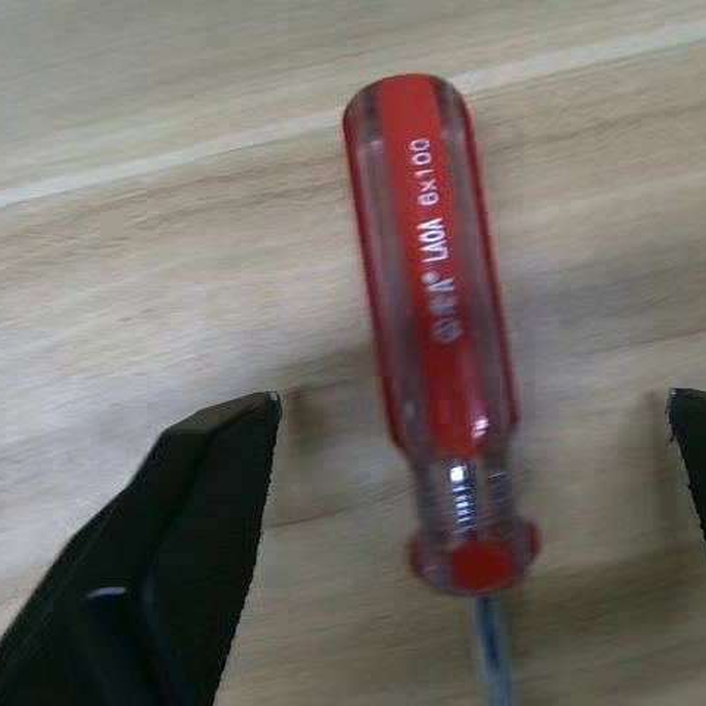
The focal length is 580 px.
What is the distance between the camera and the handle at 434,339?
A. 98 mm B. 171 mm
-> A
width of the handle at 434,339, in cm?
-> 2.3 cm
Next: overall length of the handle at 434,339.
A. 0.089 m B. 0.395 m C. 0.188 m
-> A
